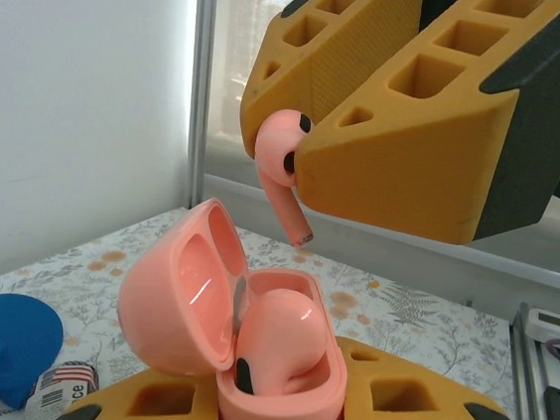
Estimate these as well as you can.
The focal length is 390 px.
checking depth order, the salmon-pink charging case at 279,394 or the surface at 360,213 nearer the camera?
the salmon-pink charging case at 279,394
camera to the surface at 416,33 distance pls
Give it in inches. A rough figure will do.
approx. 4 in
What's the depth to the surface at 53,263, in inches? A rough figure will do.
approx. 25 in
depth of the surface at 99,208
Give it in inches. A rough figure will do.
approx. 30 in
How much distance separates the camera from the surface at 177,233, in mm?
approx. 66 mm
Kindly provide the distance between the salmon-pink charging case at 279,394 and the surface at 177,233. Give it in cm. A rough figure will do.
approx. 3 cm
